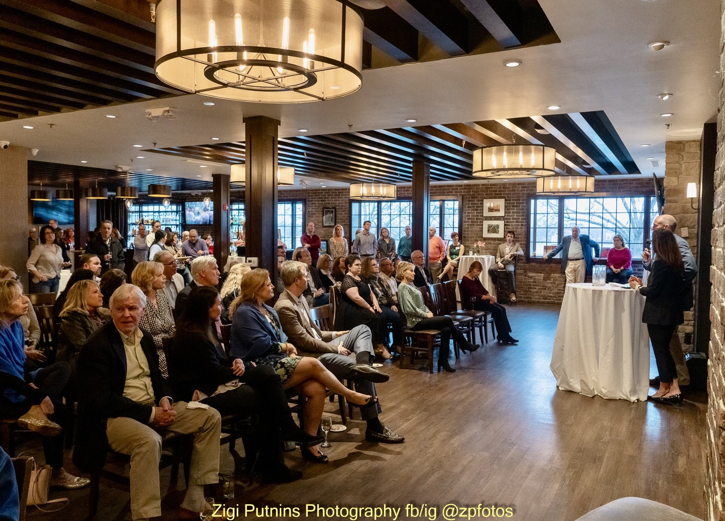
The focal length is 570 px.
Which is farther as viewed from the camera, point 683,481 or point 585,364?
point 585,364

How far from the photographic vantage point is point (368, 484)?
342 centimetres

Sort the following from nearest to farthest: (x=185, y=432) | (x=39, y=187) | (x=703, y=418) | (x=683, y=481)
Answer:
1. (x=185, y=432)
2. (x=683, y=481)
3. (x=703, y=418)
4. (x=39, y=187)

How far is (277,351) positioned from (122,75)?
2.72 metres

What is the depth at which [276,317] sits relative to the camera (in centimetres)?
408

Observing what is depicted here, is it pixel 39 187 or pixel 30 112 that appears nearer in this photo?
pixel 30 112

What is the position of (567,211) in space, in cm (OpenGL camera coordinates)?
(490, 117, -1366)

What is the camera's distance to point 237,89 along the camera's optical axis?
2.93m

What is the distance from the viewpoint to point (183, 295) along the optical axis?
442cm

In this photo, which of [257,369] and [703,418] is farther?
[703,418]

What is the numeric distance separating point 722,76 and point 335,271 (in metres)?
6.02

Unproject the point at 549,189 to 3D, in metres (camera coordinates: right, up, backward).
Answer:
(3.21, 1.23, -9.83)

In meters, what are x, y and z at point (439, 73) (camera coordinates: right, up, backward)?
(0.62, 1.51, -4.60)

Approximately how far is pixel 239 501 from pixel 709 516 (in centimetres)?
228

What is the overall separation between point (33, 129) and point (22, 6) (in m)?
4.63

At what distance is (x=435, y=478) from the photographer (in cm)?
352

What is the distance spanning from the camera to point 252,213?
21.9 feet

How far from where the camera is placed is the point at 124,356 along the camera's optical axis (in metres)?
2.94

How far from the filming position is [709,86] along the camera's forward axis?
4.85 metres

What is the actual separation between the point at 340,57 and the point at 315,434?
248 cm

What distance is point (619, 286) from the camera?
5.55 m

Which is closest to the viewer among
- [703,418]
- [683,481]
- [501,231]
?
[683,481]

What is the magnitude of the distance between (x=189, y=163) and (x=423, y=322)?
6.86 meters
